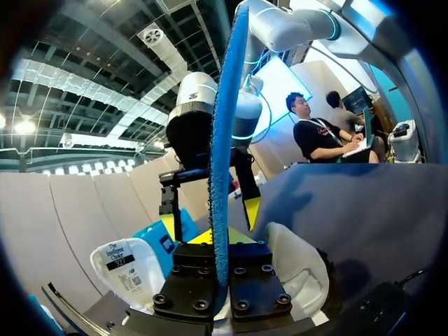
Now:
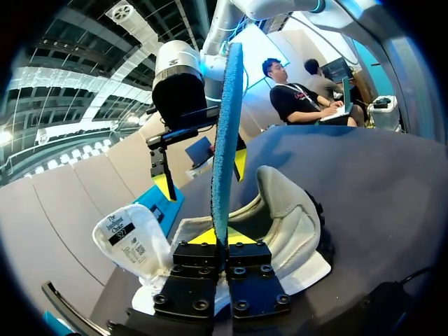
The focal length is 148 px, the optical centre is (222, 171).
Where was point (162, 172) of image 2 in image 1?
[170, 212]
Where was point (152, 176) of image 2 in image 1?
[160, 213]
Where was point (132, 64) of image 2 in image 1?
[162, 89]
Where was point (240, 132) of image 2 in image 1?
[261, 170]
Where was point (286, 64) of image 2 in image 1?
[309, 97]
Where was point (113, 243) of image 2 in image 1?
[110, 269]
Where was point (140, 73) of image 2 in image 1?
[169, 99]
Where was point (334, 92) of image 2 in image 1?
[356, 125]
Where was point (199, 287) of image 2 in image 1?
on the gripper
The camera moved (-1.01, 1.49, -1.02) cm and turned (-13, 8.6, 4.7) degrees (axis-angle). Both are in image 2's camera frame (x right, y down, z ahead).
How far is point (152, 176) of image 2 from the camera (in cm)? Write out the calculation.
Match in image 1: (160, 213)
Lens distortion: too large to triangulate
Depth: about 17.7 cm
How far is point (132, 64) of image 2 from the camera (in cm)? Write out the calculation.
Match in image 1: (162, 89)
Lens distortion: too large to triangulate
Depth: about 373.6 cm
